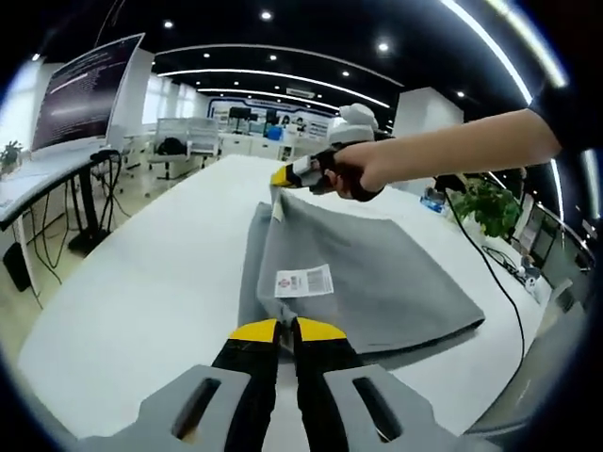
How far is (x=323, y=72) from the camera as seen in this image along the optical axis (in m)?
3.723

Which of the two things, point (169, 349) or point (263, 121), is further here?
point (263, 121)

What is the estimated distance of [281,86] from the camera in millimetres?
5037

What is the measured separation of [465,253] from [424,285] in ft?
1.249

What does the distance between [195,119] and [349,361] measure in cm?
296.6

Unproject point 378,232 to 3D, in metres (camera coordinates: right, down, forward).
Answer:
(0.187, 0.007, 0.425)

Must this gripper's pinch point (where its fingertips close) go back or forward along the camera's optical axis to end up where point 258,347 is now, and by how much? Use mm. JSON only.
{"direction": "back", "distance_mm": 48}

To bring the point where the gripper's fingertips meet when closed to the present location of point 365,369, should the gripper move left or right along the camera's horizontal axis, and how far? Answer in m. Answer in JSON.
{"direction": "right", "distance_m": 0.029}

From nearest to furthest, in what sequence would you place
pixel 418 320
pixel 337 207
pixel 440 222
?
pixel 418 320
pixel 337 207
pixel 440 222

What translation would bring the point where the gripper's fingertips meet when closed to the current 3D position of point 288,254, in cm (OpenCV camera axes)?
(-0.6, -1.7, 13.9)

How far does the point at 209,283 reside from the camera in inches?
7.87

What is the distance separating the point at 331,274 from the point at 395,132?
14.161 ft

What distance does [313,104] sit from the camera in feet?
17.503

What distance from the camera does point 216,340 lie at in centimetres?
14.2

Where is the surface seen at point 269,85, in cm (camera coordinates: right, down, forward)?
(-79.7, -447.4, 500.9)

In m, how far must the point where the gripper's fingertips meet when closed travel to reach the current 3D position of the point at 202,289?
0.117

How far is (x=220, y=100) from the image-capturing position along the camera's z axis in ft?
16.896

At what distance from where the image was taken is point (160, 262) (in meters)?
0.204

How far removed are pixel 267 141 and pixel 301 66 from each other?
9.493 feet

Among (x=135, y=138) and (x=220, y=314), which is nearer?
(x=220, y=314)

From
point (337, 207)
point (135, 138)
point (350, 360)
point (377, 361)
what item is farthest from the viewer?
point (135, 138)

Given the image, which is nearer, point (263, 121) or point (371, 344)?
point (371, 344)

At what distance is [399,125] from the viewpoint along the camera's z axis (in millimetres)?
3308

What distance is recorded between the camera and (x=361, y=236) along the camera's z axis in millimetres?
380

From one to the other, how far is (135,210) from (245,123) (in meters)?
4.553

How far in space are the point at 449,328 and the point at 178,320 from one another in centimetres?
32.4

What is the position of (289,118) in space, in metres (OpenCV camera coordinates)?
(-0.181, -3.419, 5.495)
